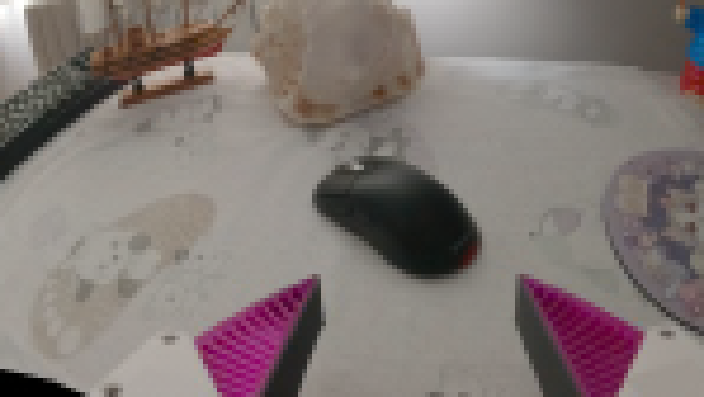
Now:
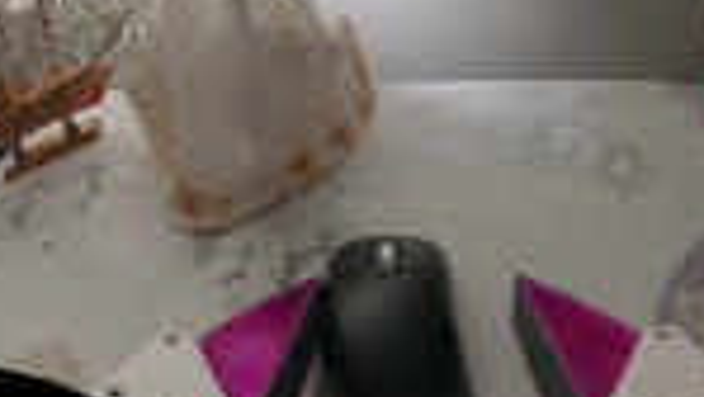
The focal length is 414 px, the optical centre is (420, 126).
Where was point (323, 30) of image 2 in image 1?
[397, 11]
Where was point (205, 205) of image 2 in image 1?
[316, 110]
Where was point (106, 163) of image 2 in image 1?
[225, 93]
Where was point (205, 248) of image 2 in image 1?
[315, 133]
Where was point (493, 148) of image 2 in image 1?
[504, 95]
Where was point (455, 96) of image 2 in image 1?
[480, 67]
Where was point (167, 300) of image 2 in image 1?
[289, 160]
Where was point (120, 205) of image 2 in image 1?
[244, 115]
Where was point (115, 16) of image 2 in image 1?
out of view
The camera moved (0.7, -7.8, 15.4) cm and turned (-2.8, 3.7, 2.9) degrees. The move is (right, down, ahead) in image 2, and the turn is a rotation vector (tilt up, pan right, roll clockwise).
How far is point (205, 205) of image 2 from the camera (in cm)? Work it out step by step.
In image 1: (316, 110)
Lens distortion: too large to triangulate
Depth by eye ≈ 22.9 cm
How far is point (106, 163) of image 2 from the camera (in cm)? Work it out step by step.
In image 1: (225, 93)
Lens distortion: too large to triangulate
Depth by eye ≈ 27.1 cm
